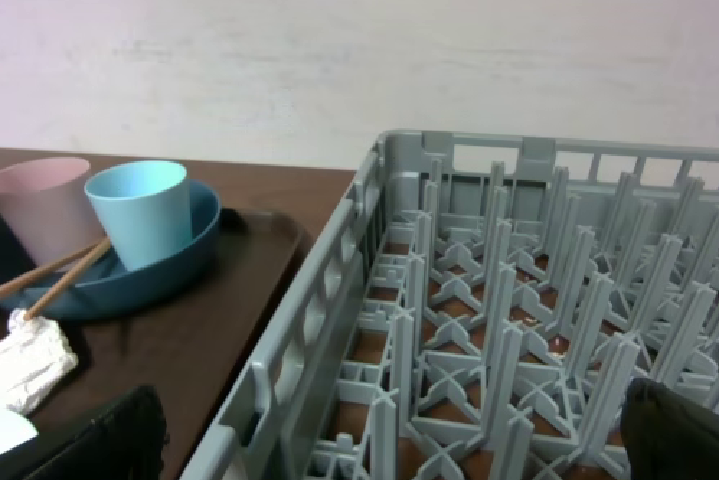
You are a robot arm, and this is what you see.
(1) Relative to the TCP, is the bowl at pixel 113,290 off to the right? Write 1 for yes and 0 for no.
Solution: 0
(2) Is the bowl at pixel 113,290 beyond where the jaws end up after a 53 centimetres advance along their pointing direction? Write 1 for yes and 0 for no.
Solution: 0
